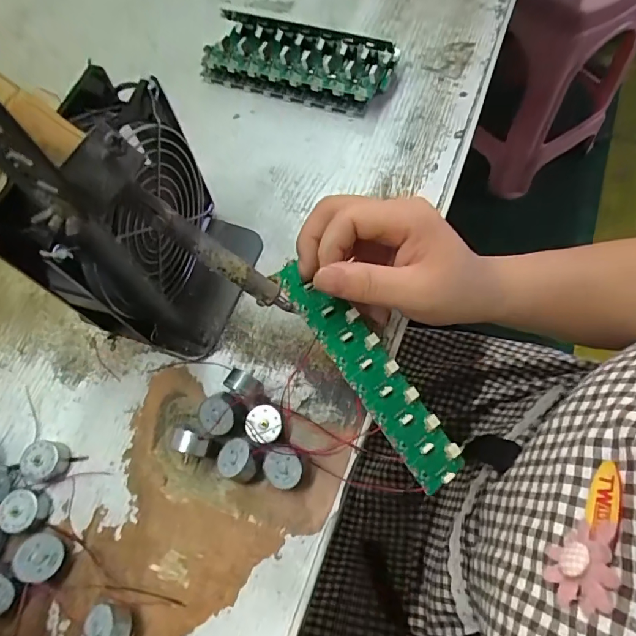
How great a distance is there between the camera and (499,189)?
113.8cm

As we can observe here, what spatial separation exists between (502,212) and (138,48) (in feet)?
3.459

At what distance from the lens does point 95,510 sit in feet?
0.877

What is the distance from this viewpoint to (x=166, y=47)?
43.5 cm

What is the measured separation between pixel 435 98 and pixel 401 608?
473 millimetres

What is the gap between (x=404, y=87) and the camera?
38.4 centimetres

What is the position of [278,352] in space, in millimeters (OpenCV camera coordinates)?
(-27, 24, 298)

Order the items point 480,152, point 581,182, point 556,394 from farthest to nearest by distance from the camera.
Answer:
point 581,182 > point 480,152 > point 556,394

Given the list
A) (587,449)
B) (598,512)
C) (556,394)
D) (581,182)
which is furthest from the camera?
(581,182)

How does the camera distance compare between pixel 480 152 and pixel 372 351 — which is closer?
pixel 372 351

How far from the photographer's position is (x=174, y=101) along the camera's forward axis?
408 millimetres

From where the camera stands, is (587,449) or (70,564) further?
(70,564)

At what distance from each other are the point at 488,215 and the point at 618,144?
347mm

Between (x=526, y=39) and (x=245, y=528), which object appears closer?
(x=245, y=528)

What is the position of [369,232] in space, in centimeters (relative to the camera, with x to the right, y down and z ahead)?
(2.9, -4.7, 24.0)

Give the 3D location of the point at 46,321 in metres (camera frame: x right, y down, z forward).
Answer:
(-0.196, 0.002, 0.320)

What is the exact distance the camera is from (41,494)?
271 mm

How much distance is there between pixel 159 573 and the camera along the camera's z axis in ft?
0.826

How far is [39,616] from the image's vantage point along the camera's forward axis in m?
0.245

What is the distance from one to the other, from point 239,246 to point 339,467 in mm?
184

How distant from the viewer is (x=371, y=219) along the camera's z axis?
0.777 feet

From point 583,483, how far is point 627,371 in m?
0.068

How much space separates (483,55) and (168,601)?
1.605ft
